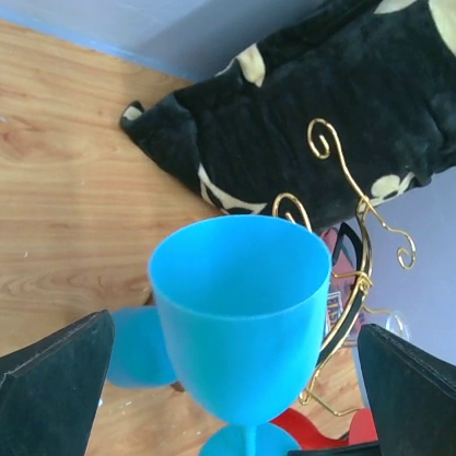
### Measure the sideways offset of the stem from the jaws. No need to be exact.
Right: 1 centimeter.

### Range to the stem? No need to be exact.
About 26 centimeters.

